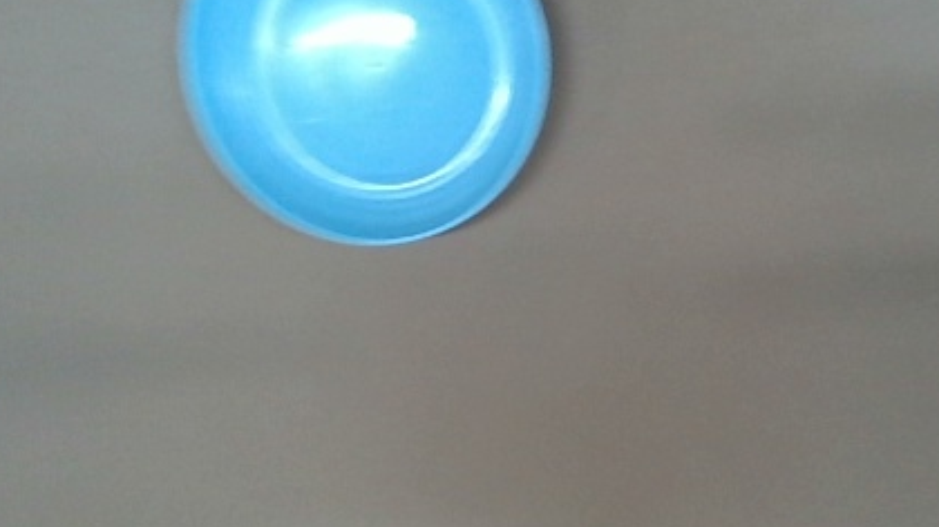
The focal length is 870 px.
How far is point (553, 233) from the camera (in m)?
0.521
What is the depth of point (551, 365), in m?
0.545
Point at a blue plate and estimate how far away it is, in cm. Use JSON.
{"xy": [367, 34], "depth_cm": 48.5}
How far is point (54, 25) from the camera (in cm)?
49.3
